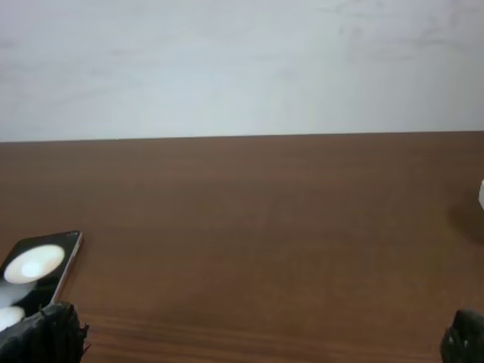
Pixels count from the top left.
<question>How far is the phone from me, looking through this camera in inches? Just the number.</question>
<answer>14.4</answer>
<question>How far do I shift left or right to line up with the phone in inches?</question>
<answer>9.0 left</answer>
